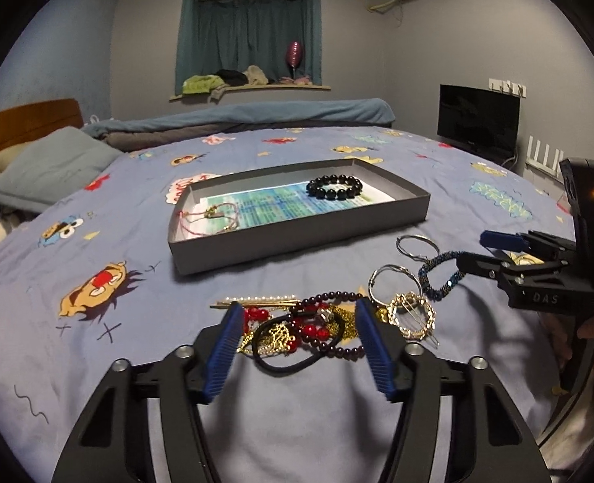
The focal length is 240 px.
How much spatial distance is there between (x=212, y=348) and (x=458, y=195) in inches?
16.77

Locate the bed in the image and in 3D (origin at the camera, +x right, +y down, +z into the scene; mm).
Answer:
(109, 231), at (-286, -17, 274)

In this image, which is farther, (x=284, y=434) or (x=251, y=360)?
(x=251, y=360)

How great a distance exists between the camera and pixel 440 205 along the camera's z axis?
0.993 feet

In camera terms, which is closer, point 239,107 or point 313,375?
point 313,375

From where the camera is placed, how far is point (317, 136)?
846 mm

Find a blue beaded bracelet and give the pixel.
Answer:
(439, 274)

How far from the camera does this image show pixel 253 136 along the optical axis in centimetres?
89.0

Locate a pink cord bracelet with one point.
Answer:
(210, 219)

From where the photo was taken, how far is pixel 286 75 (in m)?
2.365

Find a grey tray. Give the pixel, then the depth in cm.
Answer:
(300,238), 21.6 cm

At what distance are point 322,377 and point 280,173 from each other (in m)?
0.317

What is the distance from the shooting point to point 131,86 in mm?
1464

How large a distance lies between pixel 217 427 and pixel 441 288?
0.628ft

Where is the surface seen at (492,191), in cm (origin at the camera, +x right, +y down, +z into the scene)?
(41.9, -11.1, 37.0)

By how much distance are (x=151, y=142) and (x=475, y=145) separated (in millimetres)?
1961

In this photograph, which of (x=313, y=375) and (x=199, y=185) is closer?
(x=313, y=375)

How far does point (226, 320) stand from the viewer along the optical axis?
96 mm

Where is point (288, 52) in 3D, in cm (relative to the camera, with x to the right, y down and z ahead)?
(-10.5, -224.5, 214.1)

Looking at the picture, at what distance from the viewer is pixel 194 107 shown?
1.832 metres

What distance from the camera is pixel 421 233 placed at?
0.795 feet

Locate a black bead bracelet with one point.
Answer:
(334,187)
